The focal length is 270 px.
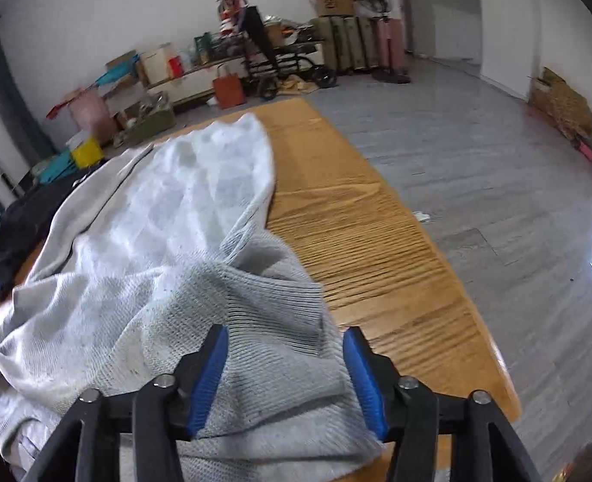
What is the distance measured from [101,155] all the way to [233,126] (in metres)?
2.476

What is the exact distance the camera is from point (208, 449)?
11.8cm

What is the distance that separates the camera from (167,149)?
0.462 metres

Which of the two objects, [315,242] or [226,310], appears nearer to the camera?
[226,310]

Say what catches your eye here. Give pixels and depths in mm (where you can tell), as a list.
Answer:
- sweater (177, 261)
- grey floor (496, 166): 1082 mm

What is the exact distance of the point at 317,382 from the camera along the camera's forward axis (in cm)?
14.4

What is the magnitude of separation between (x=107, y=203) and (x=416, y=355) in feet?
1.620

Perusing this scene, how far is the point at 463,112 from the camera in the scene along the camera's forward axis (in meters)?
1.579

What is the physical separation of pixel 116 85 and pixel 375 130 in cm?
222.2

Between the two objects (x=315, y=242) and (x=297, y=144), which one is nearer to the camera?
(x=315, y=242)

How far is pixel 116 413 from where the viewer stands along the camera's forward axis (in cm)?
5.6

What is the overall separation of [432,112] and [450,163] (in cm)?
75.4

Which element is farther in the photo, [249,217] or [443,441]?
[249,217]

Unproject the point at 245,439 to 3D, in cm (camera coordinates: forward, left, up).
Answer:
(12.6, 3.0, -12.2)

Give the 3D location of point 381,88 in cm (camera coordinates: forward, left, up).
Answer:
(198.9, -78.0, 137.1)

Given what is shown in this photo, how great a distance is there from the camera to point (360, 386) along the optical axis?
0.280 ft

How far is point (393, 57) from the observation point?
2109mm

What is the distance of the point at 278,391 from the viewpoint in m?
0.139
